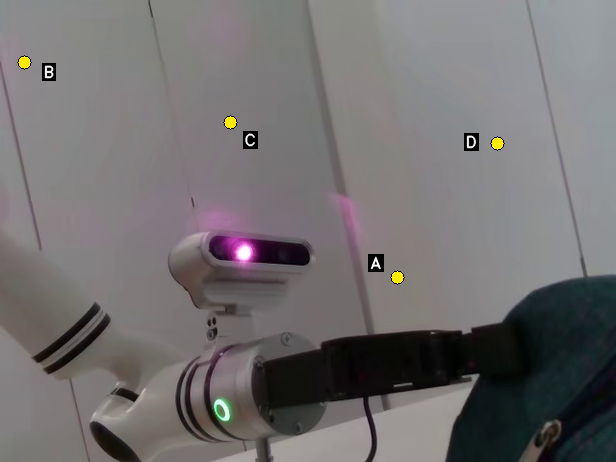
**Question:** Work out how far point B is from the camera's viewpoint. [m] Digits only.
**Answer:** 1.37

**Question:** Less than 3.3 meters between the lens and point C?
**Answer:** yes

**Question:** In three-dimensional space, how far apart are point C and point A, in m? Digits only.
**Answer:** 0.56

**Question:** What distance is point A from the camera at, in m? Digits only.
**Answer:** 1.23

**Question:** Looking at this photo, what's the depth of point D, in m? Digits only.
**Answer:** 0.78

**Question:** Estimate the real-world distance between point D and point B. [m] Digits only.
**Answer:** 1.13

